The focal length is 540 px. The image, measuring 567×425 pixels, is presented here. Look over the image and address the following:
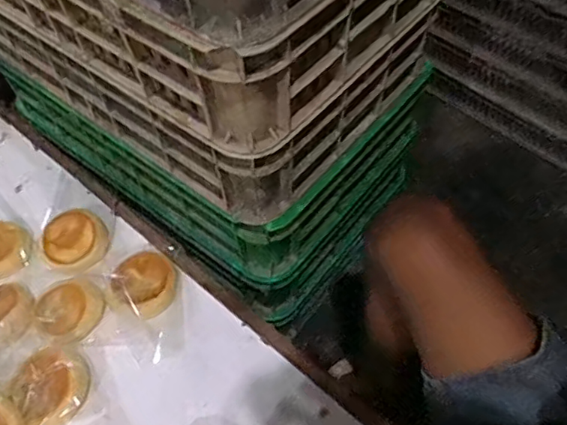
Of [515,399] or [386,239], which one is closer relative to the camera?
[515,399]

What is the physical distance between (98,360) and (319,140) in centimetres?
41.7

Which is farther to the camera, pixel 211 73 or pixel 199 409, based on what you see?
pixel 199 409

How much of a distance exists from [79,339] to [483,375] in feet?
1.734

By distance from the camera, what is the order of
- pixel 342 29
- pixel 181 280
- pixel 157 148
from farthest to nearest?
1. pixel 181 280
2. pixel 157 148
3. pixel 342 29

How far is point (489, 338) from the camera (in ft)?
1.702

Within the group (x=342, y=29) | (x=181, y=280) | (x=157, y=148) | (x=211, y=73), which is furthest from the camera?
(x=181, y=280)

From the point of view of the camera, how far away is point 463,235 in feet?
1.756

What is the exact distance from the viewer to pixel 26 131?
0.978m

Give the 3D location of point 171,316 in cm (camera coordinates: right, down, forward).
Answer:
(-15.3, 14.3, 76.2)

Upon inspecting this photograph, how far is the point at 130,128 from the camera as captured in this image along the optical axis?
68.8cm

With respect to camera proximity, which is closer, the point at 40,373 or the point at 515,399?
the point at 515,399

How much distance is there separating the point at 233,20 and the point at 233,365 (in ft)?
1.523

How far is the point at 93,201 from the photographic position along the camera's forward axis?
2.895 ft

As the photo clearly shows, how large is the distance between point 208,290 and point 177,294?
4.4 cm

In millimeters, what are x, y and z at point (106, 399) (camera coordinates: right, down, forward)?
(-224, 238, 714)

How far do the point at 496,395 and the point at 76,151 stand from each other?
706 millimetres

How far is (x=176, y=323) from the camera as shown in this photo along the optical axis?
2.491ft

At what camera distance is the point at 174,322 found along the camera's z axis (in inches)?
29.90

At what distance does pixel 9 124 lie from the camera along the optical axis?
99.0cm

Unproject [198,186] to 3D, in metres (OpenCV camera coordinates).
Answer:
(-0.106, -0.033, 0.682)

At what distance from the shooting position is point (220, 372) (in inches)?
28.77

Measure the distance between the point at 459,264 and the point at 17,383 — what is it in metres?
0.546
